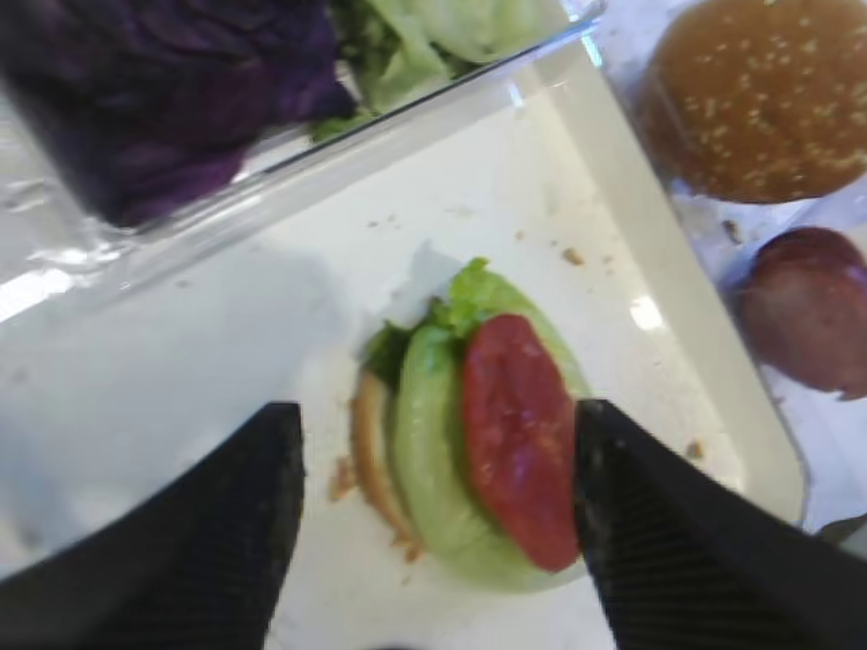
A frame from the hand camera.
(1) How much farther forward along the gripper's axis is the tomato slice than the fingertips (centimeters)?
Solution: 7.5 cm
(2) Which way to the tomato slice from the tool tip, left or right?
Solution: Right
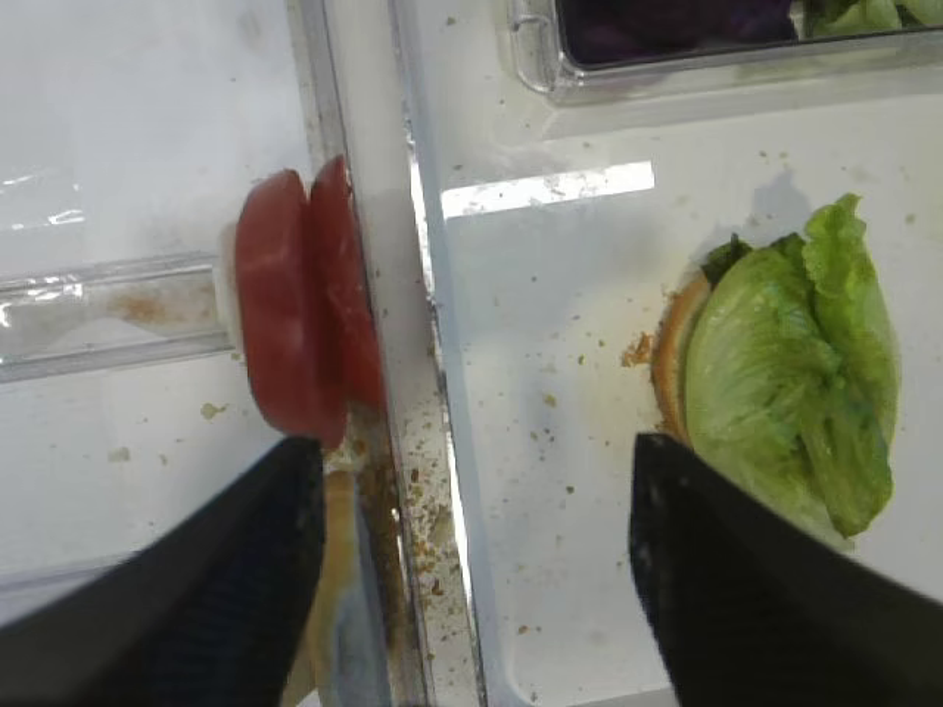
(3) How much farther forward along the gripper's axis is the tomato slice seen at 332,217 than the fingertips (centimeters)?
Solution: 9.7 cm
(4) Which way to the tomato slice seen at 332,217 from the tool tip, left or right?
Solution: Left
